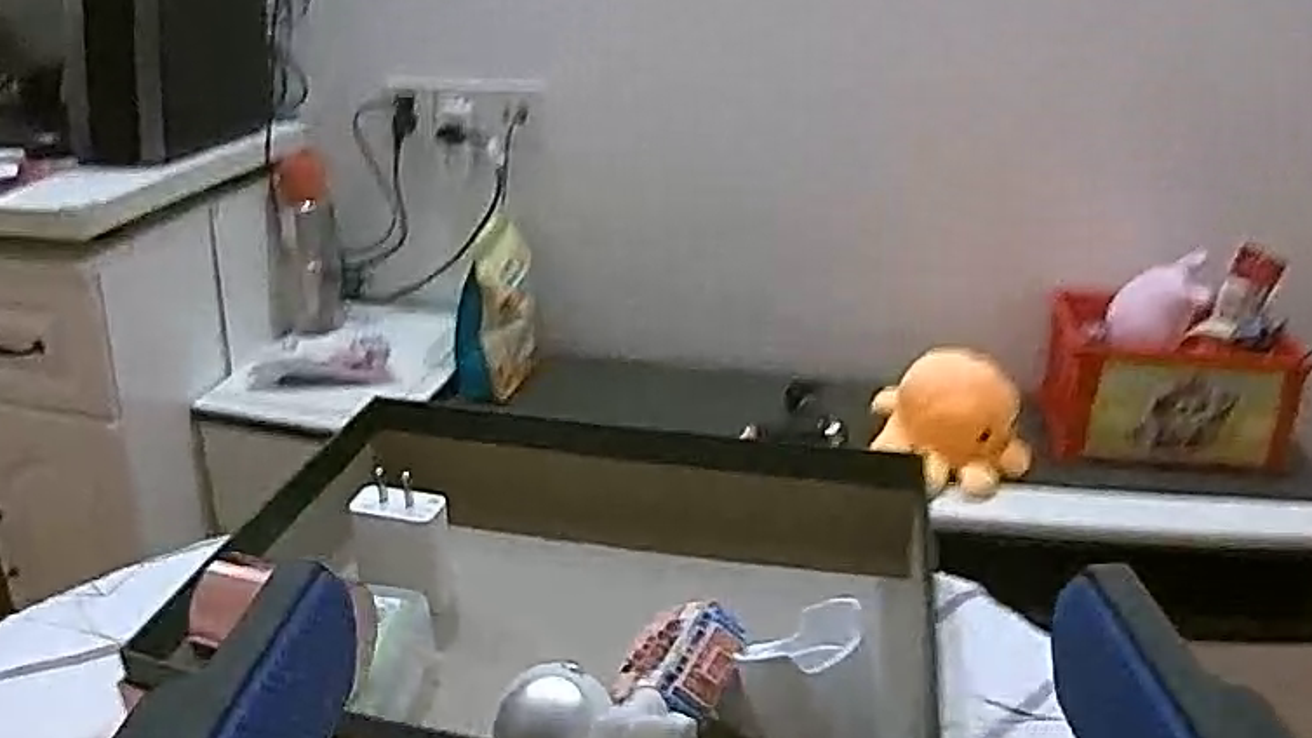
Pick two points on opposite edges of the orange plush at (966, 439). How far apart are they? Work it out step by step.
True span ≈ 17.1 cm
Endpoints: (906, 371), (1001, 480)
Apparent span = √((1001 − 906)² + (480 − 371)²) = 145 px
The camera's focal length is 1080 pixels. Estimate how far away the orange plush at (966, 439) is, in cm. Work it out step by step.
Distance from the camera = focal length × true span ÷ apparent span = 1080 × 17.1 ÷ 145 = 127.4 cm
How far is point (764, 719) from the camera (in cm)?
34.7
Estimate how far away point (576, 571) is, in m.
0.482
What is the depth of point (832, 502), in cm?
49.5
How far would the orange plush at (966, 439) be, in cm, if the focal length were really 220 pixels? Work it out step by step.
Distance from the camera = focal length × true span ÷ apparent span = 220 × 17.1 ÷ 145 = 25.9 cm
